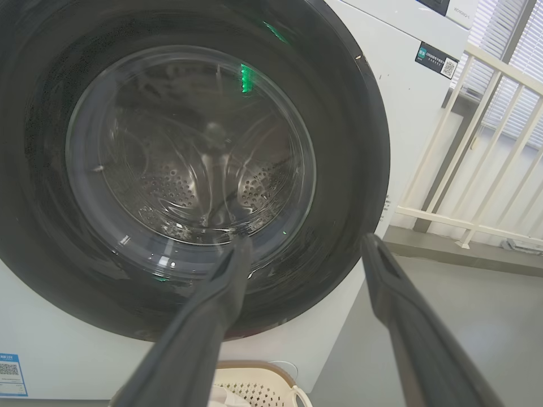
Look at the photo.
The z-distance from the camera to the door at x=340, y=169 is 14.5 in.
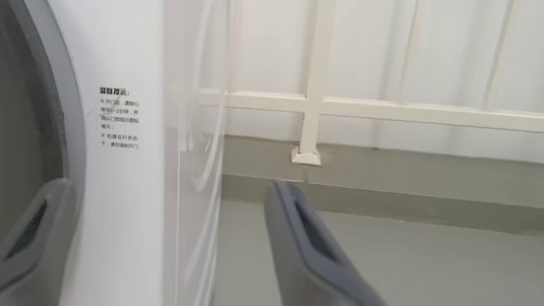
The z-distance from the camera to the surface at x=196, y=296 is 24.5 in.
